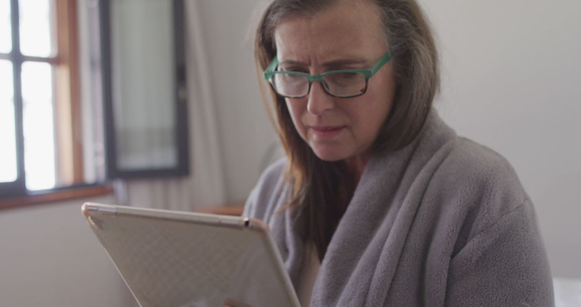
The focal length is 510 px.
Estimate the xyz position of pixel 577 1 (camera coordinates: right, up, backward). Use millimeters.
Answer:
(907, 479, -1609)

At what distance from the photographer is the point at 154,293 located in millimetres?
679

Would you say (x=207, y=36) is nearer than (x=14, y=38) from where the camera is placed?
No

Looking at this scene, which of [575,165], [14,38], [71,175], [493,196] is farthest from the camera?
[71,175]

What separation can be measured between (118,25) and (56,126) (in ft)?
1.91

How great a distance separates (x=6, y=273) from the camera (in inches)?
36.2

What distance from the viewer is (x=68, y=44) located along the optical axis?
7.88 feet

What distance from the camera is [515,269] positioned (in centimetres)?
70

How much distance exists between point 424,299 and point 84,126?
212 centimetres

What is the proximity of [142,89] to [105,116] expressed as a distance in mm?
224

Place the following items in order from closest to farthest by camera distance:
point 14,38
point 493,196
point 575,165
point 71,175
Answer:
point 493,196
point 575,165
point 14,38
point 71,175

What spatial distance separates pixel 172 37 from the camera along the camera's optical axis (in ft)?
8.04

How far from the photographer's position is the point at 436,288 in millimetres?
743

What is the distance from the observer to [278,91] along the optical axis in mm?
920

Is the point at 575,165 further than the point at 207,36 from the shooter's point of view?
No

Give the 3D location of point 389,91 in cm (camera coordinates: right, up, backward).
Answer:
(17, 11, -87)

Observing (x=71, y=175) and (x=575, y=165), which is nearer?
(x=575, y=165)

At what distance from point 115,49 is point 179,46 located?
30cm

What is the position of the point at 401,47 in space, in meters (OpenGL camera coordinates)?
(0.19, 0.18, -0.86)

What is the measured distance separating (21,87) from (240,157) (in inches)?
43.3

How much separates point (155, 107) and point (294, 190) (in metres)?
1.53

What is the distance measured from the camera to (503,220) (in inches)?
28.4

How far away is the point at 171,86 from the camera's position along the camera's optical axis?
2.46 m
